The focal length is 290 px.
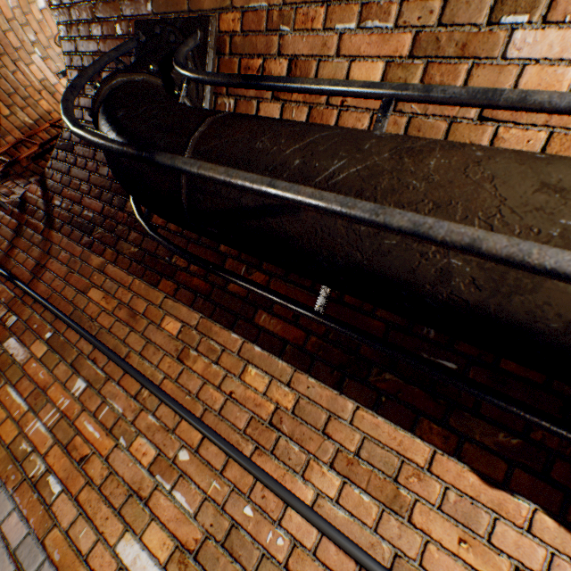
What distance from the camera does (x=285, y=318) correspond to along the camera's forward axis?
1429 millimetres

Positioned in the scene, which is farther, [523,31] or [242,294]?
[242,294]

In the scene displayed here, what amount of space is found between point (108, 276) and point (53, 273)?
0.57 meters

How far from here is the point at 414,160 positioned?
0.63 metres

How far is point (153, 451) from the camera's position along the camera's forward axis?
53.8 inches

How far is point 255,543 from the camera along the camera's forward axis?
3.64ft

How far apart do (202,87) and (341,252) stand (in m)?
1.50

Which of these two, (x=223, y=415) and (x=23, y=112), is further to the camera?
(x=23, y=112)

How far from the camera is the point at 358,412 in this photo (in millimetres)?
1203

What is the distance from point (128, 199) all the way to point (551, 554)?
2725mm

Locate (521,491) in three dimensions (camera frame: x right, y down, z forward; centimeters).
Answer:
(80, 70, 97)

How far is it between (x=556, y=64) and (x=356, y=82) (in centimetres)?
68

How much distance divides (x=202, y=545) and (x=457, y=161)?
1572 mm

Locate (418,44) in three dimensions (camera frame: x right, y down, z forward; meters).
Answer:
(0.51, -0.92, 1.09)

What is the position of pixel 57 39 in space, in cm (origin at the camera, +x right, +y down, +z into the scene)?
(-262, -283, 328)

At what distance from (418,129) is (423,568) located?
161 cm

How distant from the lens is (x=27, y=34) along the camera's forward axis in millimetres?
3059

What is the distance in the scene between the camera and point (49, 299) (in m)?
2.06

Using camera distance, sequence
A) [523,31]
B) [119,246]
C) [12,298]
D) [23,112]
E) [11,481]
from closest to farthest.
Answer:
[523,31], [11,481], [119,246], [12,298], [23,112]

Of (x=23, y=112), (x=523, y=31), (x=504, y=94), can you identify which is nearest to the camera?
(x=504, y=94)

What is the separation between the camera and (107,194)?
2182 millimetres

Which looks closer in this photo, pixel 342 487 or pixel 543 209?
pixel 543 209

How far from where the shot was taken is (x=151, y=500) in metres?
1.26
